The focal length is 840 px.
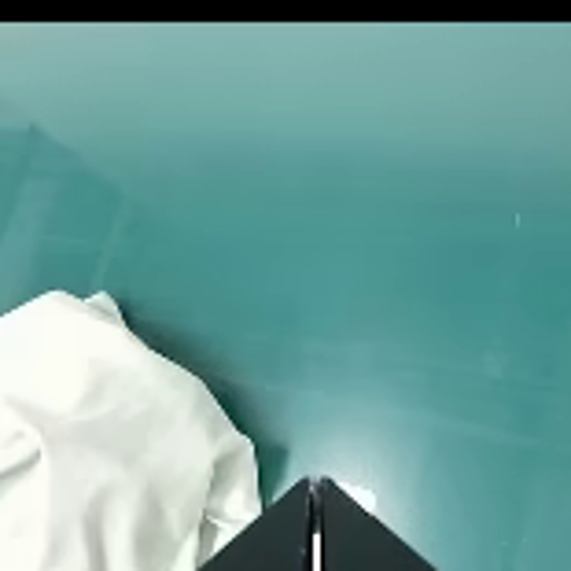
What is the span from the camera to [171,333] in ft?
1.89

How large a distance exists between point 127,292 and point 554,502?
0.32m

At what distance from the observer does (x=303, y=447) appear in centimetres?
51.6

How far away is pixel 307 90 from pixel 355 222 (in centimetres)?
10.8

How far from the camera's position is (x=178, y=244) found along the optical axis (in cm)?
60.0

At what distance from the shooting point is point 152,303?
0.59 metres

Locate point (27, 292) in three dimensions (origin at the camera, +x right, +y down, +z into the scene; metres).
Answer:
(-0.195, 0.006, 0.637)

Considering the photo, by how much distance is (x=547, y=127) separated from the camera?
1.736 ft

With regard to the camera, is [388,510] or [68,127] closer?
[388,510]

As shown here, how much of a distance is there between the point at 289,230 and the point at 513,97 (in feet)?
0.53

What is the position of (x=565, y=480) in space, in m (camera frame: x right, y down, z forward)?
(0.153, 0.107, 0.457)

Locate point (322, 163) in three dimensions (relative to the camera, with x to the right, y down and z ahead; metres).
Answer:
(0.025, -0.081, 0.580)

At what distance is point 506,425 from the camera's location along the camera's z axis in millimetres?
478

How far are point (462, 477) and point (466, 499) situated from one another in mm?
13

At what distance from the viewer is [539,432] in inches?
18.51

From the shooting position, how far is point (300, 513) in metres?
0.14

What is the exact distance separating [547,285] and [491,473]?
115mm

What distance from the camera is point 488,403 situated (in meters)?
0.49

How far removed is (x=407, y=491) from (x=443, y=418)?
4.9cm
